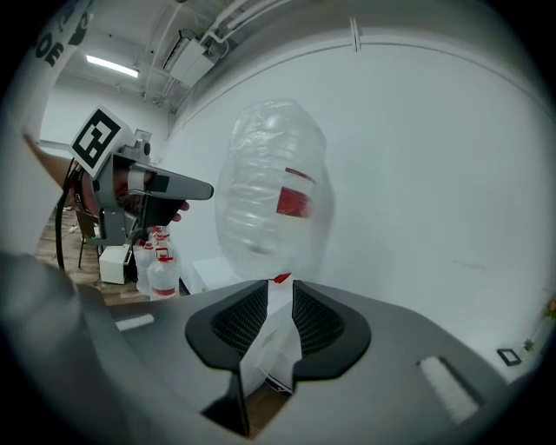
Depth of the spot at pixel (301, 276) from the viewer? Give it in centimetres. 44
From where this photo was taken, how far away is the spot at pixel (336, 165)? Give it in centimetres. 41
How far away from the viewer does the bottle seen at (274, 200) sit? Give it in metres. 0.26
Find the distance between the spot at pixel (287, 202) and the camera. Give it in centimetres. 27
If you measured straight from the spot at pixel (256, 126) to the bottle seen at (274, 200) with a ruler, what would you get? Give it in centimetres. 18
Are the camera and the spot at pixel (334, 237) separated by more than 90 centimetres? Nope
